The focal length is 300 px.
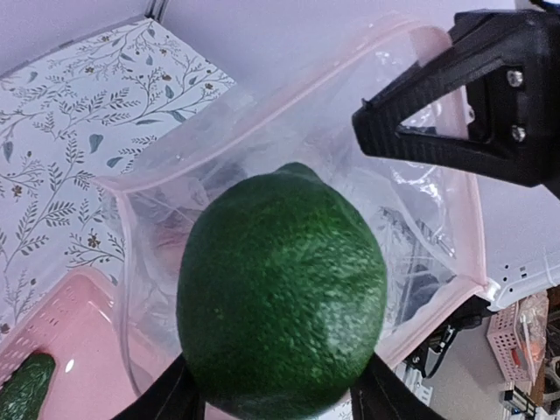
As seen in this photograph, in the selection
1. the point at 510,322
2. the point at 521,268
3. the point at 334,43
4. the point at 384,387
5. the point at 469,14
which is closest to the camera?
the point at 384,387

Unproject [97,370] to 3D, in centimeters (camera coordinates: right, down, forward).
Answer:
(-17.0, 15.5, 21.7)

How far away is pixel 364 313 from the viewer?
0.071 m

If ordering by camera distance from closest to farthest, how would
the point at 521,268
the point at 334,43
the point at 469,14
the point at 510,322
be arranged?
the point at 469,14, the point at 521,268, the point at 334,43, the point at 510,322

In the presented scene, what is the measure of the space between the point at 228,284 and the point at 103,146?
1.125 ft

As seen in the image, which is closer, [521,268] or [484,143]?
[484,143]

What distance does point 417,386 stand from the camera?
39.2 cm

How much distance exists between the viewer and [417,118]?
0.339ft

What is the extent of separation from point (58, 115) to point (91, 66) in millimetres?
114

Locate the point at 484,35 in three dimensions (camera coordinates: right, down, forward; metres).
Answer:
(0.072, -0.059, 0.074)

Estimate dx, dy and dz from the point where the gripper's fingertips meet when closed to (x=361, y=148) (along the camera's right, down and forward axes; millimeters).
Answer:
(31, -73, 14)

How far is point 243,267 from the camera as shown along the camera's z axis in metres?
0.070

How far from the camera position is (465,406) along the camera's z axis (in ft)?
1.402

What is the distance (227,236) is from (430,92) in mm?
80

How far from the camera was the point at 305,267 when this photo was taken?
0.070 metres

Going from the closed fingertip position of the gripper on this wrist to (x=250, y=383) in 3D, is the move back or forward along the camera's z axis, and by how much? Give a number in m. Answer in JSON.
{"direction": "back", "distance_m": 0.029}

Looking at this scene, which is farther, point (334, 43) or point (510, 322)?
point (510, 322)

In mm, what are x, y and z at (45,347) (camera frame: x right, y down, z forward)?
(-217, 133, 200)

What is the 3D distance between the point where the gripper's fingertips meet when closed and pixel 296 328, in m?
0.037

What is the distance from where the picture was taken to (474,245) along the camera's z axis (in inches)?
4.52

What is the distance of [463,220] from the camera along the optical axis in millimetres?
115

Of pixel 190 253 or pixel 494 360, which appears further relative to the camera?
pixel 494 360

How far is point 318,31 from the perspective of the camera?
438mm

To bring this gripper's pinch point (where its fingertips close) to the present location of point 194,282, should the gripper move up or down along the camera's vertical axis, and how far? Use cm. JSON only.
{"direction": "up", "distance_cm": 3.2}

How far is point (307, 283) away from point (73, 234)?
29.8 cm

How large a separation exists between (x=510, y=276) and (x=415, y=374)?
0.726ft

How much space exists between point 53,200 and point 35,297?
0.109 meters
